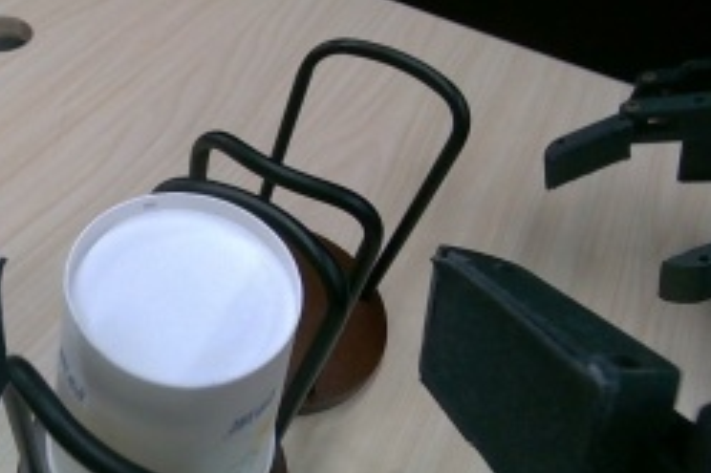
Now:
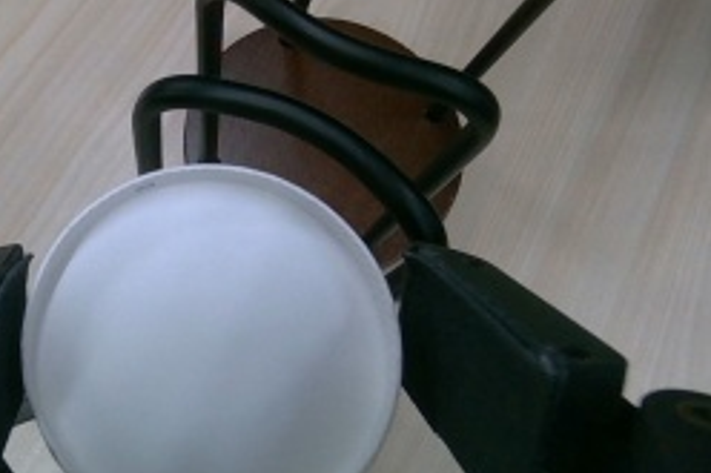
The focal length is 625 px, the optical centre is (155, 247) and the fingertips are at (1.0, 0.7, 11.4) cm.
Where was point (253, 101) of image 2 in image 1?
[229, 195]
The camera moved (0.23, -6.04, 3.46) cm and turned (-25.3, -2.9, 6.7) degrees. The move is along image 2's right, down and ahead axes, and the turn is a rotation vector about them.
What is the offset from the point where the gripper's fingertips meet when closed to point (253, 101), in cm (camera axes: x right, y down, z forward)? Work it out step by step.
Same point in image 1: (229, 195)
Lens distortion: small
With the camera's turn undone = (229, 195) rotated by (25.3, 2.9, -6.7) degrees = (250, -128)
Disparity in y = -128 - 101 = -229 px
Pixels from centre = -128 - 247 = -375 px
Depth = (focal length * move down - pixels from centre * move ahead) / disparity = (625 * (-6.04) - (-375) * 3.46) / (-229) = (-3775 - (-1297.5)) / (-229) = -2477.5 / (-229) = 10.8 cm
Right of the camera = (x - centre x) * depth / focal length = (253 - 155) * 10.8 / 625 = 1.7 cm
Down from the camera = (y - centre y) * depth / focal length = (101 - 247) * 10.8 / 625 = -2.5 cm
Offset = (right, down, depth) - fingertips = (1.7, -2.5, 10.8) - (1.0, 0.7, 11.4) = (0.7, -3.2, -0.6) cm
If I closed now, would that point be between the fingertips? no
